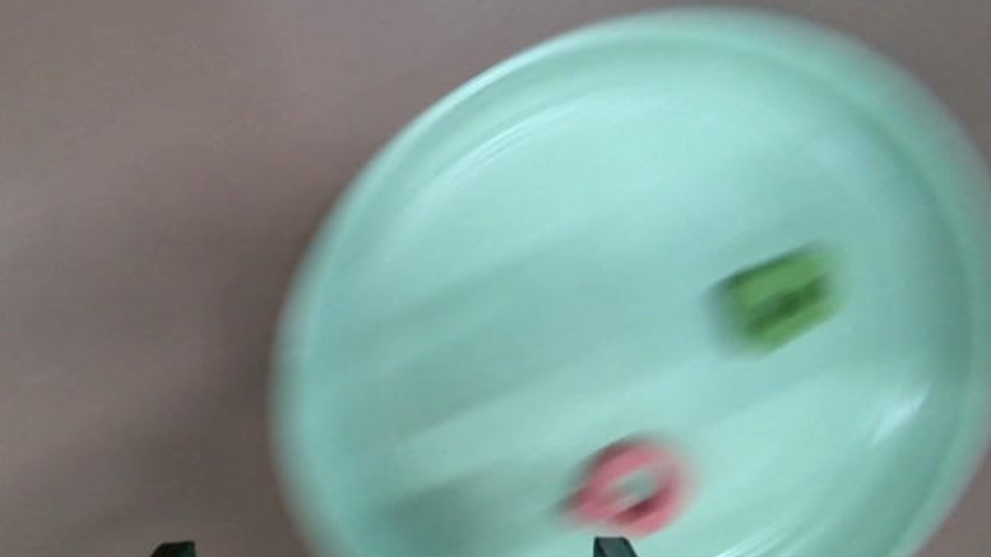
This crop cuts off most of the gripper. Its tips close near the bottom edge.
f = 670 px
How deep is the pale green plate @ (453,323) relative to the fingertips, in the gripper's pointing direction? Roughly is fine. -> About 4 cm
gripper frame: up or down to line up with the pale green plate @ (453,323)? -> Up
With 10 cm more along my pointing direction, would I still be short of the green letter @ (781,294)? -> No
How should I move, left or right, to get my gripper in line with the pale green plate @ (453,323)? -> Right
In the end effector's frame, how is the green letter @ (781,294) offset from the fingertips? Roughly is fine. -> Right: 11 cm; up: 6 cm; forward: 4 cm
